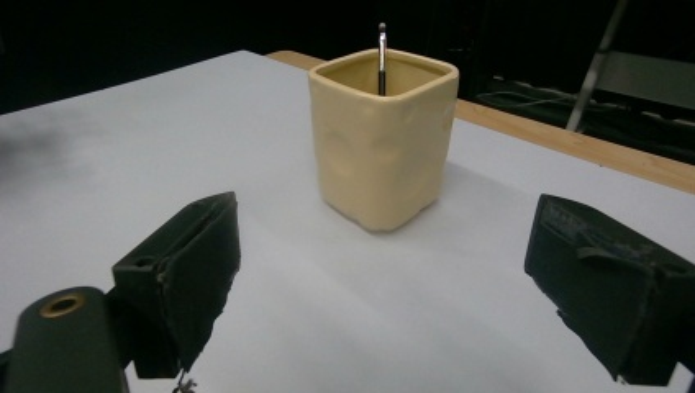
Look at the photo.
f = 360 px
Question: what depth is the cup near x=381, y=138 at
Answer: 0.213 m

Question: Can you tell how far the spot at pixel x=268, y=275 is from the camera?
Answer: 0.244 m

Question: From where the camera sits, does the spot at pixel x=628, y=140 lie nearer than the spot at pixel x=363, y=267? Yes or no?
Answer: No

